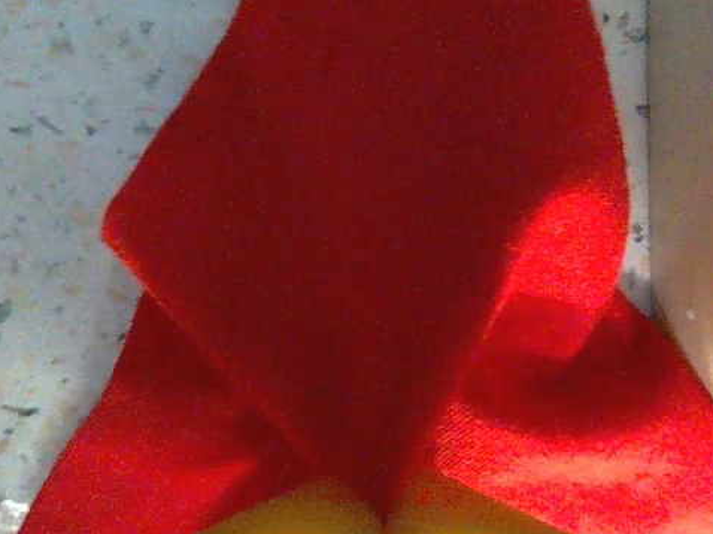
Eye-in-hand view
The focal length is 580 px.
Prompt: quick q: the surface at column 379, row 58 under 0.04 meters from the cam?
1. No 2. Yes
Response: 1. No

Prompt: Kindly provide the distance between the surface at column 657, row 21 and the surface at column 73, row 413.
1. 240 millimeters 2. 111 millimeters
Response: 2. 111 millimeters

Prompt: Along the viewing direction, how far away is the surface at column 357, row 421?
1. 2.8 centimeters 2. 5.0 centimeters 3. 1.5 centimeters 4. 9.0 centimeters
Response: 4. 9.0 centimeters

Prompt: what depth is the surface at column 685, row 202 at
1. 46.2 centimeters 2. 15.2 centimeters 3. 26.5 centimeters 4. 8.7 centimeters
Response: 4. 8.7 centimeters

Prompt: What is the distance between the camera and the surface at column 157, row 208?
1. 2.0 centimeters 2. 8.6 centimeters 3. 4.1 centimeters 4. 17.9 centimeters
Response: 2. 8.6 centimeters

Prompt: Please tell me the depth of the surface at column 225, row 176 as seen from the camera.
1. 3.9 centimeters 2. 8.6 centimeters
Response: 2. 8.6 centimeters

